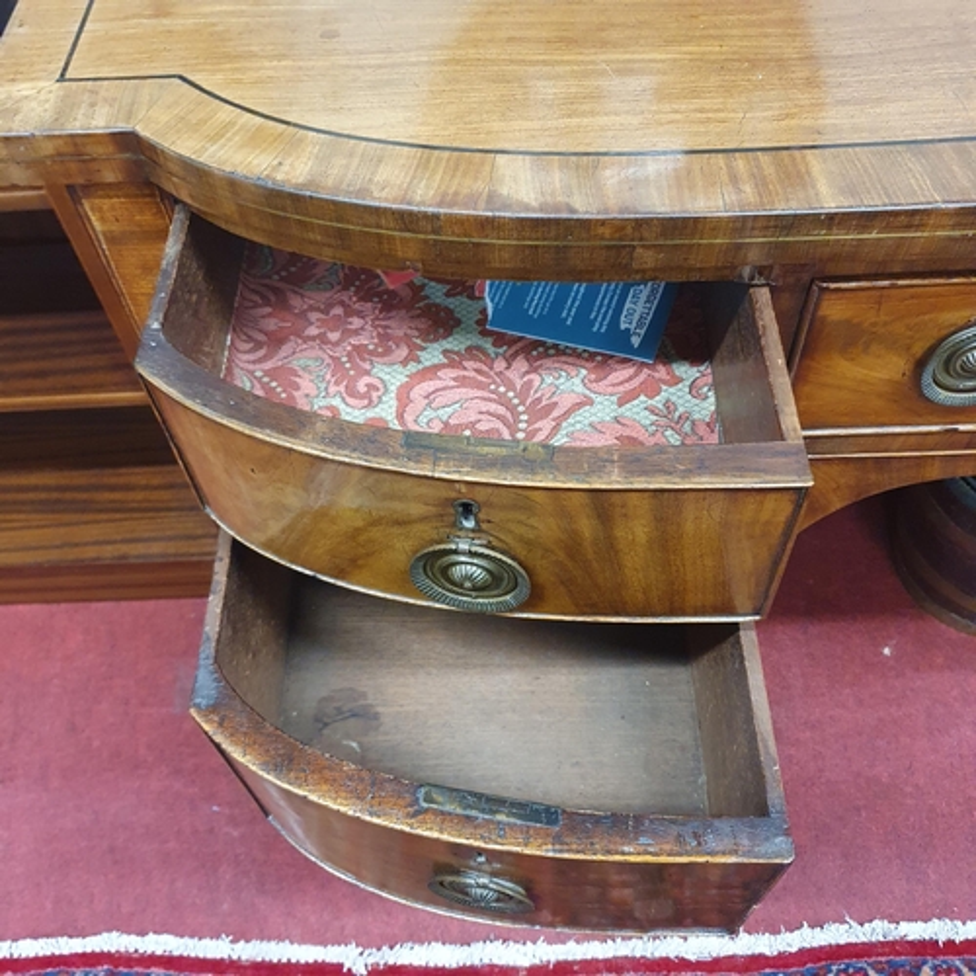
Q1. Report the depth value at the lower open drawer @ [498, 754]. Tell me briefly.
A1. The lower open drawer @ [498, 754] is at a depth of 1.014 m.

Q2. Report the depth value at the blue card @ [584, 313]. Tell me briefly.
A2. The blue card @ [584, 313] is at a depth of 0.949 m.

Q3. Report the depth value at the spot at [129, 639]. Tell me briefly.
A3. The spot at [129, 639] is at a depth of 1.225 m.

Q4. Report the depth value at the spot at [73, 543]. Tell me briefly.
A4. The spot at [73, 543] is at a depth of 1.197 m.

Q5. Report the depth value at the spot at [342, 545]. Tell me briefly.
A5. The spot at [342, 545] is at a depth of 0.843 m.

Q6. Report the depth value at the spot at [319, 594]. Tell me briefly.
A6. The spot at [319, 594] is at a depth of 1.086 m.

